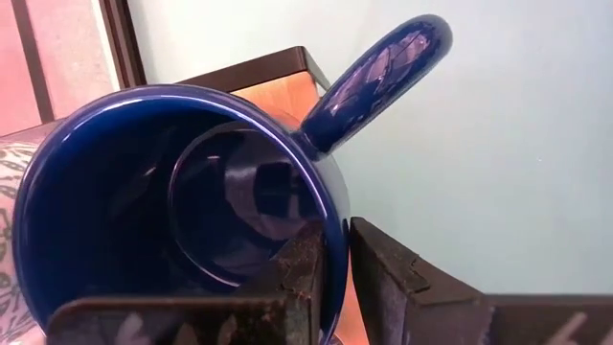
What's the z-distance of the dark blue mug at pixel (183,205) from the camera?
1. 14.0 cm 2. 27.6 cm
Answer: 1
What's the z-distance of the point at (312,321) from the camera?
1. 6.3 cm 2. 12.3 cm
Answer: 1
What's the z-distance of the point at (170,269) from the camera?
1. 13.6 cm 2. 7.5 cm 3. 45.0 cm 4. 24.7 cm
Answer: 1
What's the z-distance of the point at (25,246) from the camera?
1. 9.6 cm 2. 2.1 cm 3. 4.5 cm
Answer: 1
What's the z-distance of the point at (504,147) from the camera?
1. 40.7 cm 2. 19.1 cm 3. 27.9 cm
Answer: 3
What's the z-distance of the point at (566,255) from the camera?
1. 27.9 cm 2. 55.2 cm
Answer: 1
